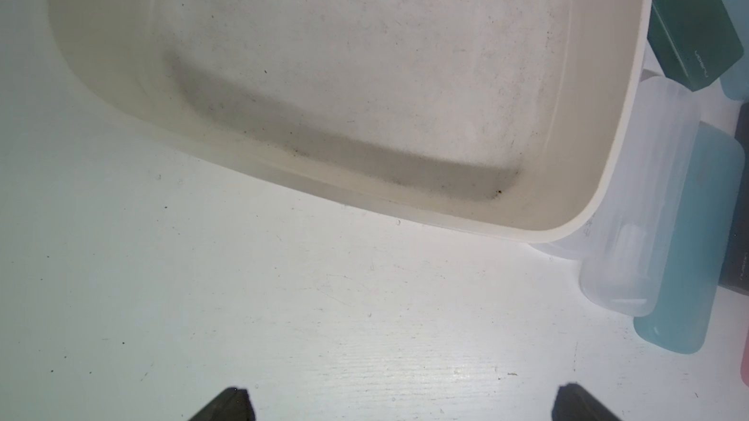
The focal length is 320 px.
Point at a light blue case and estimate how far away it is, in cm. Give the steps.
Position in the image: (674, 327)
Endpoints: (662, 348), (734, 139)
Size in pixels = √((734 - 662)² + (348 - 139)²) = 221 px
Physical size ≈ 22.5 cm
Distance from the camera = focal length · physical size / size in pixels = 320 · 22.5 / 221 = 32.6 cm
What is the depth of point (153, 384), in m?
0.238
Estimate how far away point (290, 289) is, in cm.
25.7
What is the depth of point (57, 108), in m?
0.223
